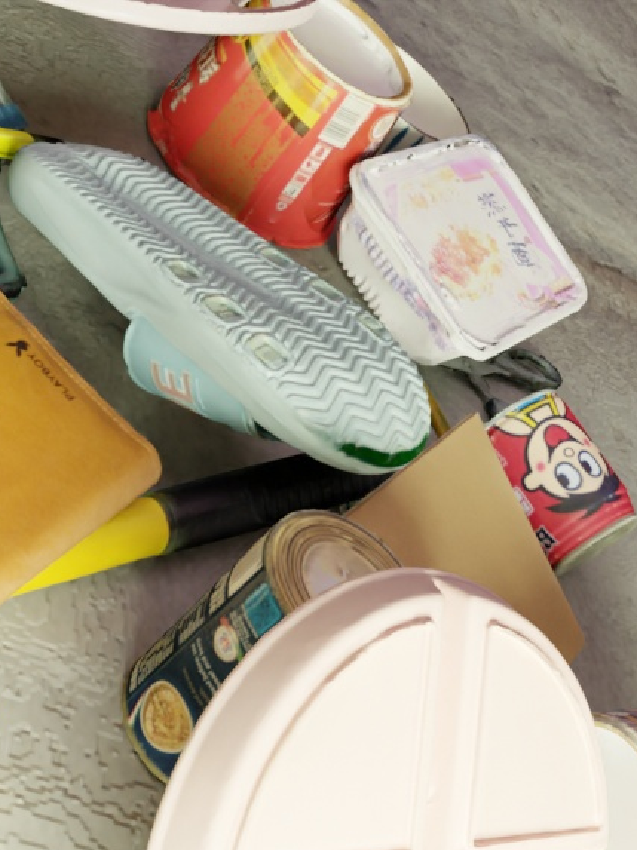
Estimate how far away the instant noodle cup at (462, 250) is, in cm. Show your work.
Opposite edges: (382, 155), (509, 349)
Real size: about 14.6 cm
Size in the image = sqrt((509 - 382)^2 + (349 - 155)^2) = 232 px
Focal length: about 1360 px
Distance = focal length * real size / size in the image = 1360 * 14.6 / 232 = 85.6 cm
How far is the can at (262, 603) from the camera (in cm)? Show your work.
Opposite edges: (132, 745), (367, 530)
Real size: about 12.6 cm
Size in the image = sqrt((367 - 132)^2 + (745 - 530)^2) = 319 px
Distance = focal length * real size / size in the image = 1360 * 12.6 / 319 = 53.7 cm
